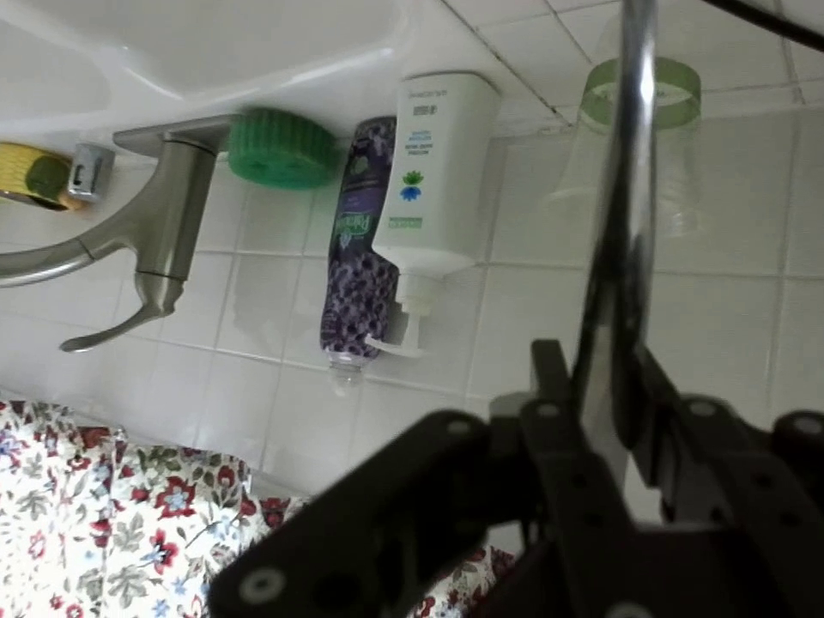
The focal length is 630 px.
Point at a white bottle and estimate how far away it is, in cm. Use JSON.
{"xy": [449, 106], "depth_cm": 44.2}
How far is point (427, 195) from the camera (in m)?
0.438
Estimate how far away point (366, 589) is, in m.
0.084
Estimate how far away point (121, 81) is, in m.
0.604
